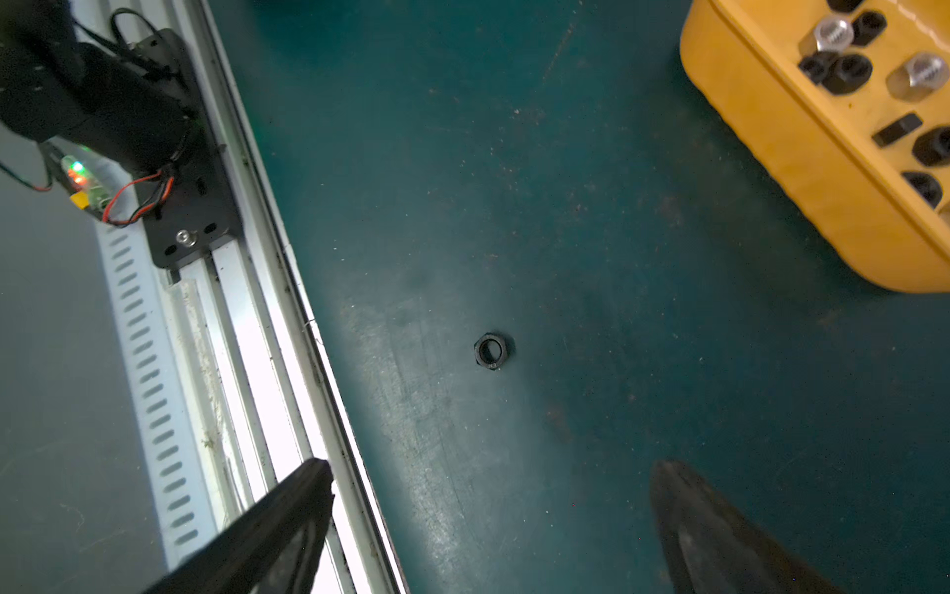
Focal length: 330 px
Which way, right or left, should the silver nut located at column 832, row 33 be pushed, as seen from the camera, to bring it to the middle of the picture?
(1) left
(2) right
1
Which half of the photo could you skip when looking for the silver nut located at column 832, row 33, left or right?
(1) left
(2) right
1
